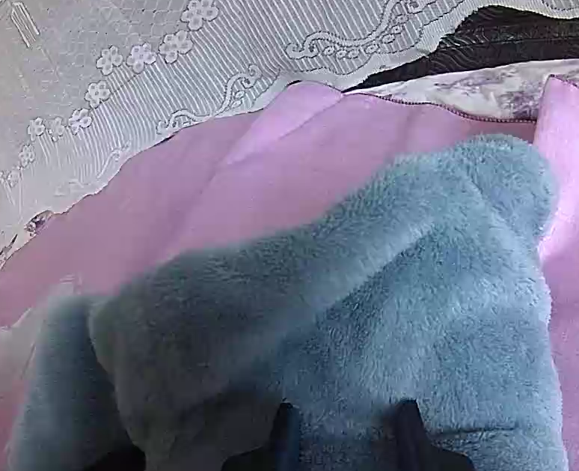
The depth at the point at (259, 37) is 48 cm.
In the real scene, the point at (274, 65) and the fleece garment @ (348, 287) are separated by 44 cm, point to point.
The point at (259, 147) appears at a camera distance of 35 cm.
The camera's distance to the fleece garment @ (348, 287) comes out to 12 cm.
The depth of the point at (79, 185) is 66 cm.
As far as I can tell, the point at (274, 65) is 50 cm from the camera.
